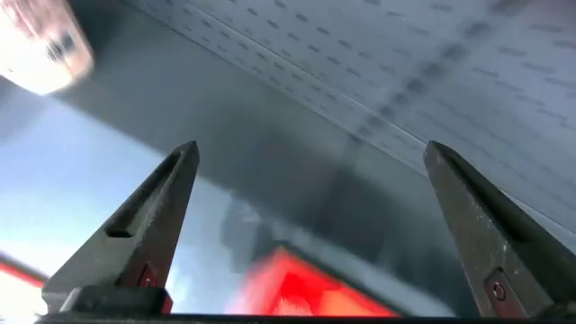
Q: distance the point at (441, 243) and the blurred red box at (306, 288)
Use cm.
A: 26.1 centimeters
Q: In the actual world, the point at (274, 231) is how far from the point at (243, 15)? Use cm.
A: 22.3 centimeters
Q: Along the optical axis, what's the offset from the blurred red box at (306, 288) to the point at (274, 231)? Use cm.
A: 12.9 centimeters
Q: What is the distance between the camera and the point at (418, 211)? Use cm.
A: 37.1 centimeters
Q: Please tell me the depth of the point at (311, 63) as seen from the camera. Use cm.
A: 31.4 centimeters
